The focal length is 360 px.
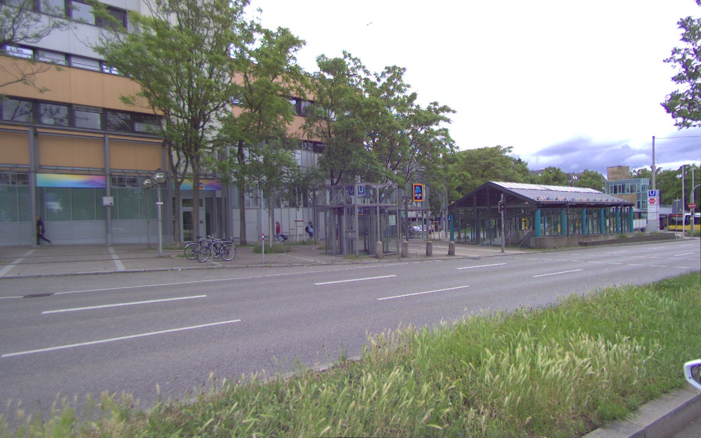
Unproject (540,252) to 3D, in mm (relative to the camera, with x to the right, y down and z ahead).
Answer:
(10068, 1587, 19306)

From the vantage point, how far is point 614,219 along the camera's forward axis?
32035 mm

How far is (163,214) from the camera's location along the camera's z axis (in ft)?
82.4

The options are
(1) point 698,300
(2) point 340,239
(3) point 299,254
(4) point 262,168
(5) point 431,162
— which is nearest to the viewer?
(1) point 698,300

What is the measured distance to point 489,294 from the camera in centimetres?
788

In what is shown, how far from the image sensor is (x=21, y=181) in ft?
68.9

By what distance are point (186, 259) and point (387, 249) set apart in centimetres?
979

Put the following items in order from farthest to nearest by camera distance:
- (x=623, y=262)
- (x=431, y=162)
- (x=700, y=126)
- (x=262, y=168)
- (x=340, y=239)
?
(x=431, y=162) > (x=262, y=168) > (x=340, y=239) > (x=623, y=262) > (x=700, y=126)

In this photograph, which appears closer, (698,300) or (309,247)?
(698,300)

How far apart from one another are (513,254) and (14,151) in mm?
28405

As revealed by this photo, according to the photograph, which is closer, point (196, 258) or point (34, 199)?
point (196, 258)

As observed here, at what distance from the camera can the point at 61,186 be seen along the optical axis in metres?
23.9

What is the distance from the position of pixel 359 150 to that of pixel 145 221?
12.7m

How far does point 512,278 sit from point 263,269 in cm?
853

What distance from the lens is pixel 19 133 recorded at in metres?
20.9

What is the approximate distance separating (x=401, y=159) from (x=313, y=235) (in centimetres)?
1173

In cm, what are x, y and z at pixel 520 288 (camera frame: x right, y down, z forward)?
(399, 152, 855)

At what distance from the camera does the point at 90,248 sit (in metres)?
19.0

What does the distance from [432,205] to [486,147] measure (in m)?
8.20

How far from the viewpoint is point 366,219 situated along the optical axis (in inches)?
784

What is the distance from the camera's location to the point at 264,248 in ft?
63.4

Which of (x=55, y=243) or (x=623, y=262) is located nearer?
(x=623, y=262)

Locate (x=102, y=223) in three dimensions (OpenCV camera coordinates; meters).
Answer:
(-16.26, 0.13, 23.29)
